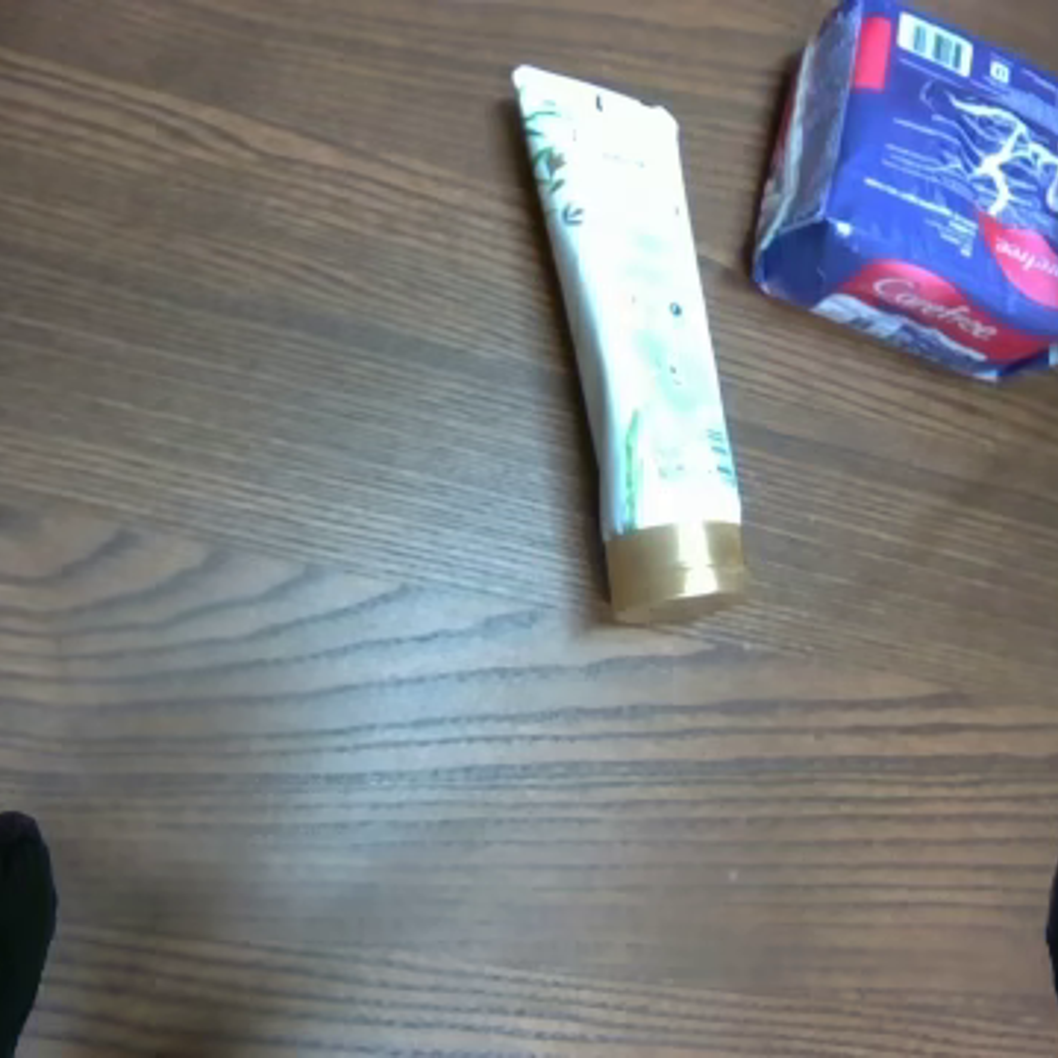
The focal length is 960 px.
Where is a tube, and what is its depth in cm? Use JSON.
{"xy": [601, 136], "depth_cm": 35.7}
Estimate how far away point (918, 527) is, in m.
0.391
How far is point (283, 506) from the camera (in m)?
0.327
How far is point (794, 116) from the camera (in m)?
0.390
